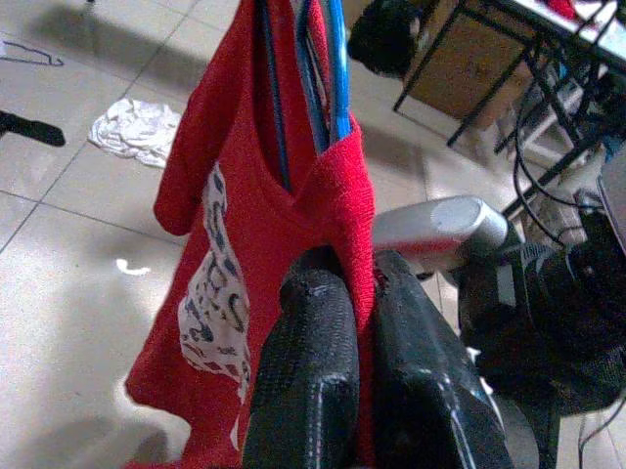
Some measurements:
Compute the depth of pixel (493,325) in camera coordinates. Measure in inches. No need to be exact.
13 in.
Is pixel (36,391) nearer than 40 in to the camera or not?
Yes.
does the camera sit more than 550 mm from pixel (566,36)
Yes.
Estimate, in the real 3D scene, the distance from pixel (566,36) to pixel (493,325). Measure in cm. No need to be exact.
85 cm.
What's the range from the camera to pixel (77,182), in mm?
1020 mm.
